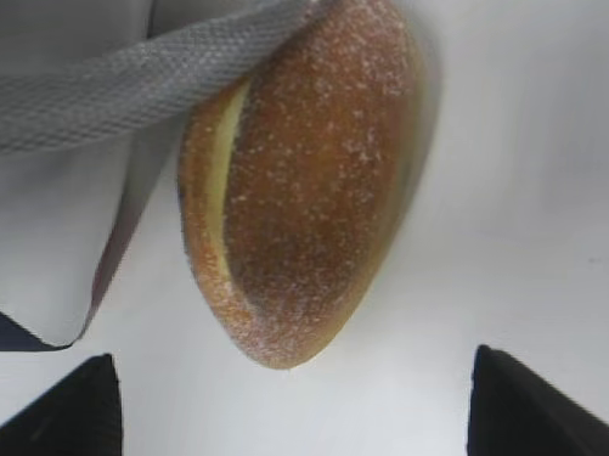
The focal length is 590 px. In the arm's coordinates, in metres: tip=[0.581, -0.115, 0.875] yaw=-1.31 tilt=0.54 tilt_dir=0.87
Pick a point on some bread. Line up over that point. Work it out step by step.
Bread: at (304, 192)
Where the gripper would land: (375, 341)
Gap right in the image ≈ -0.007 m
Gap up in the image ≈ 0.044 m
Image right, in the arm's axes = (cos(yaw), sin(yaw)) = (cos(-1.31), sin(-1.31)) = (0.258, -0.966)
Image up, in the arm's axes = (-sin(yaw), cos(yaw)) = (0.966, 0.258)
Move = gap right × image right + gap up × image up = -0.007 × (0.258, -0.966) + 0.044 × (0.966, 0.258) = (0.041, 0.018) m
Goal = tip + move = (0.581, -0.115) + (0.041, 0.018) = (0.622, -0.097) m
Length of the move = √(0.041² + 0.018²) = 0.045 m
Lined up before moving (within 0.02 m)? 0.045 ≥ 0.02, so no
